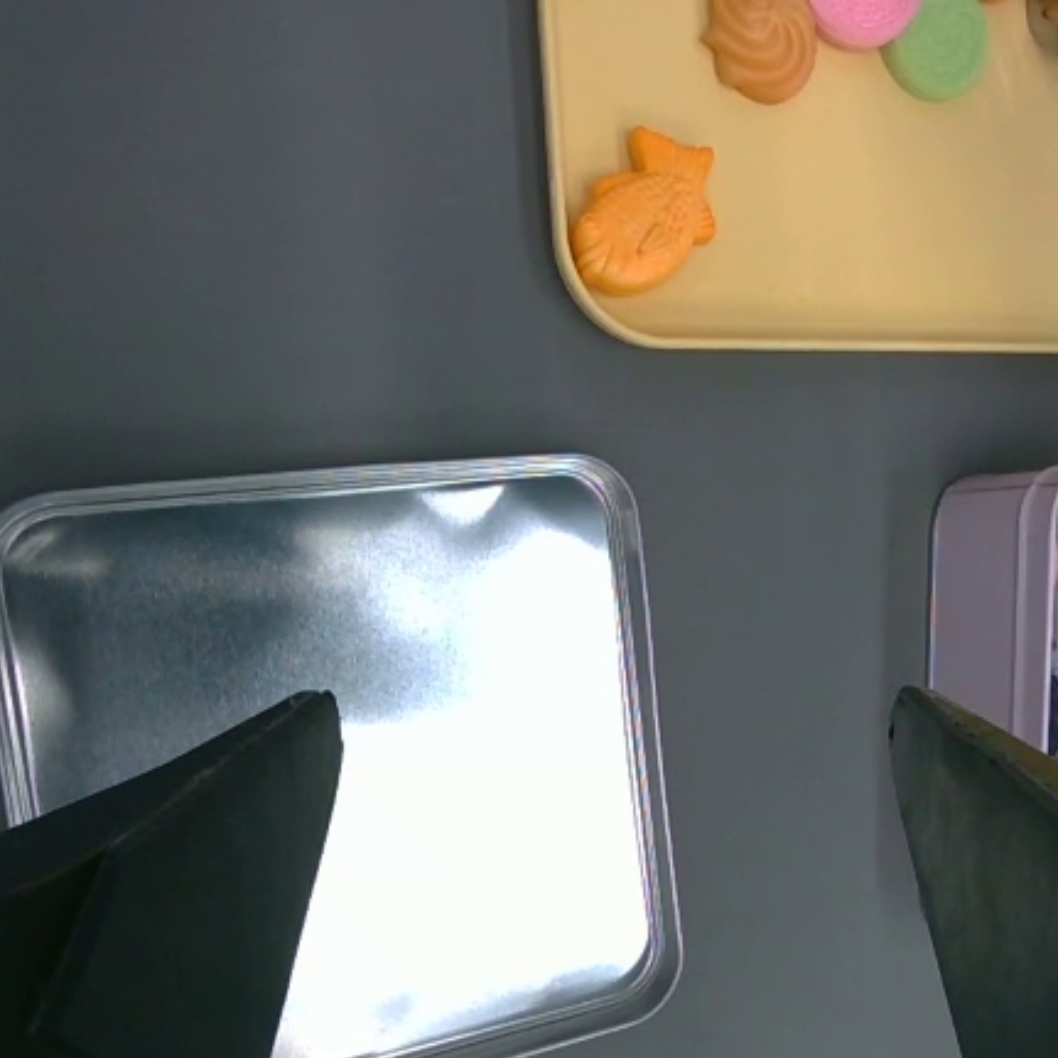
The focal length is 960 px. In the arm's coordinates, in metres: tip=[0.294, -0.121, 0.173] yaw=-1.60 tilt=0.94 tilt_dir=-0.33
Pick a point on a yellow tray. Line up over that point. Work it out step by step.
Yellow tray: at (1049, 209)
Spot straight below the gripper: (426, 660)
Gap right in the picture ≈ 0.244 m
Gap up in the picture ≈ 0.172 m
Picture right, in the arm's axes = (cos(yaw), sin(yaw)) = (cos(-1.60), sin(-1.60)) = (-0.029, -1.000)
Picture up, in the arm's axes = (-sin(yaw), cos(yaw)) = (1.000, -0.029)
Move = gap right · picture right + gap up · picture up = 0.244 · (-0.029, -1.000) + 0.172 · (1.000, -0.029) = (0.165, -0.249) m
New position = tip + move = (0.294, -0.121) + (0.165, -0.249) = (0.459, -0.370) m
Distance to move = √(0.165² + (-0.249)²) = 0.299 m
Lined up before the move (within 0.02 m)? 0.299 ≥ 0.02, so no
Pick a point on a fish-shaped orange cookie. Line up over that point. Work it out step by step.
Fish-shaped orange cookie: at (646, 219)
Spot straight below the gripper: (426, 660)
Gap right in the picture ≈ 0.063 m
Gap up in the picture ≈ 0.135 m
Picture right, in the arm's axes = (cos(yaw), sin(yaw)) = (cos(-1.60), sin(-1.60)) = (-0.029, -1.000)
Picture up, in the arm's axes = (-sin(yaw), cos(yaw)) = (1.000, -0.029)
Move = gap right · picture right + gap up · picture up = 0.063 · (-0.029, -1.000) + 0.135 · (1.000, -0.029) = (0.133, -0.067) m
New position = tip + move = (0.294, -0.121) + (0.133, -0.067) = (0.427, -0.188) m
Distance to move = √(0.133² + (-0.067)²) = 0.149 m
Lined up before the move (within 0.02 m)? 0.149 ≥ 0.02, so no
